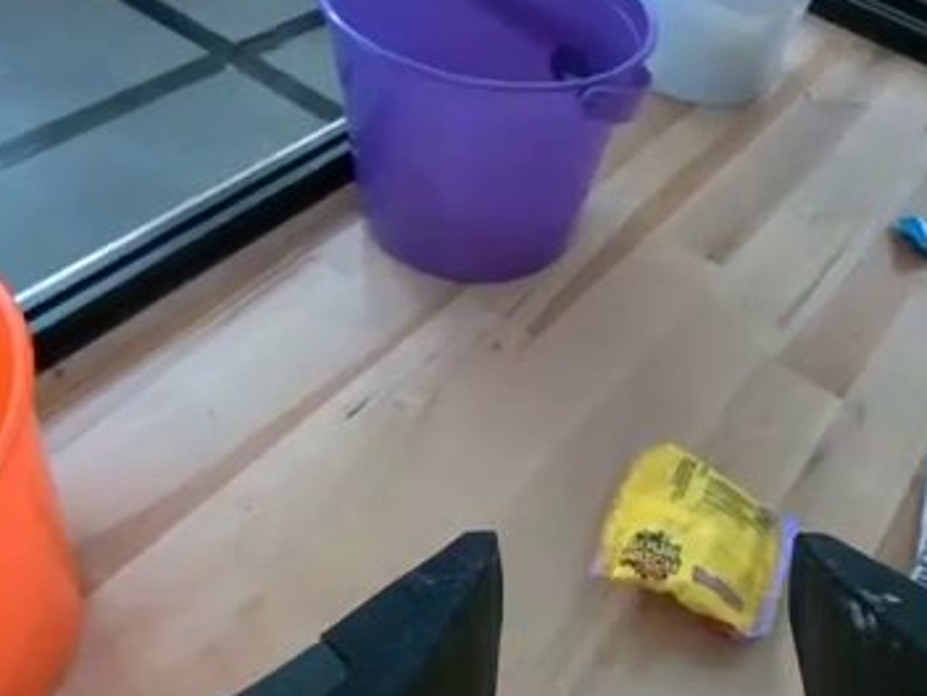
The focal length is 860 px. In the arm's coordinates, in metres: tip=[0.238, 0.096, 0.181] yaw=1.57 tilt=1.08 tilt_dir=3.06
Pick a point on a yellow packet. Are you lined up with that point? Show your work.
Yellow packet: pixel (696, 533)
Spot straight below the gripper: below the image
Offset right in the image ≈ 0.060 m
Offset up in the image ≈ 0.127 m
Image right, in the arm's axes = (cos(yaw), sin(yaw)) = (cos(1.57), sin(1.57)) = (0.001, 1.000)
Image up, in the arm's axes = (-sin(yaw), cos(yaw)) = (-1.000, 0.001)
Move = offset right · image right + offset up · image up = 0.060 · (0.001, 1.000) + 0.127 · (-1.000, 0.001) = (-0.127, 0.060) m
New position = tip + move = (0.238, 0.096) + (-0.127, 0.060) = (0.111, 0.156) m
Distance to move = √((-0.127)² + 0.060²) = 0.140 m
Lined up (within 0.02 m)? 0.140 ≥ 0.02, so no
